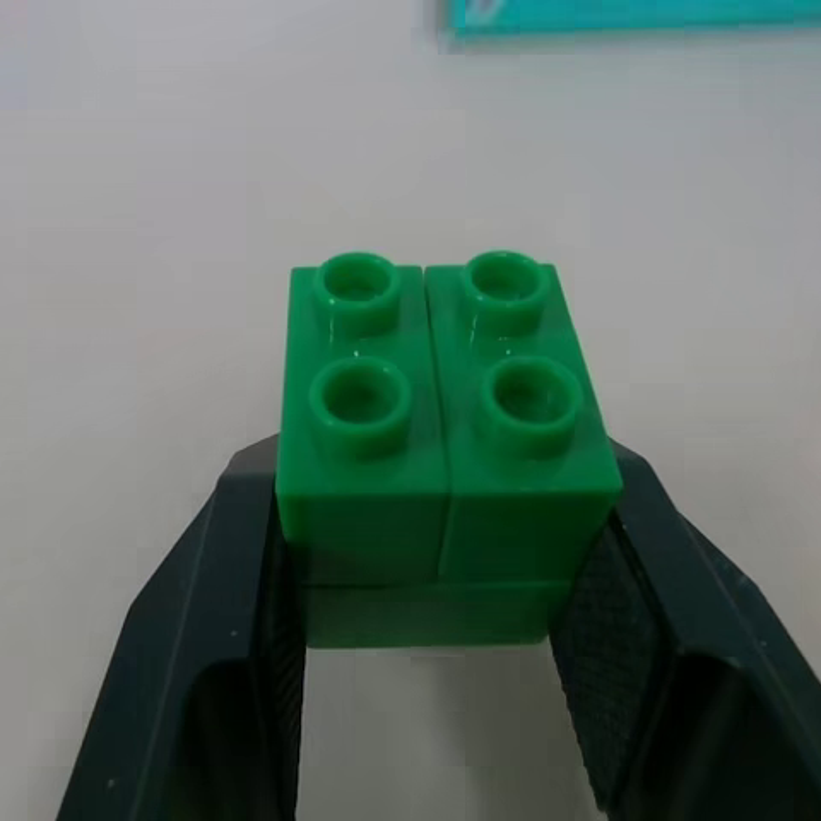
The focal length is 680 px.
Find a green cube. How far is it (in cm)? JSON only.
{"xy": [443, 442], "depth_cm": 6.9}
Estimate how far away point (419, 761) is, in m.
0.079
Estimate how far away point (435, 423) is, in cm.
7.0
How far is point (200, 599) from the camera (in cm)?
6.0
